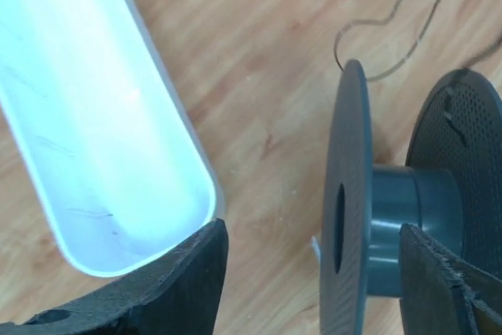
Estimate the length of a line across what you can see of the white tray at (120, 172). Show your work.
True size: about 10.3 cm
Edges: (3, 110), (151, 46)
Size in the image = sqrt((151 - 3)^2 + (110 - 46)^2) = 161 px
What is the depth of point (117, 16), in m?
0.379
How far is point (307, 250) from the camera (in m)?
0.367
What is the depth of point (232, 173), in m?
0.372
